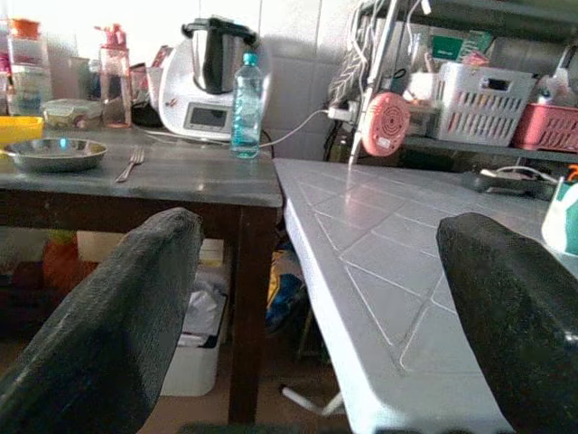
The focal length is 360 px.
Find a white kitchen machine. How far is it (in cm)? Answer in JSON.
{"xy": [197, 81], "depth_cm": 102.1}
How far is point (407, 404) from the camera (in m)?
0.23
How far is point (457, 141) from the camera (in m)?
0.98
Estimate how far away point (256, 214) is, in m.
0.63
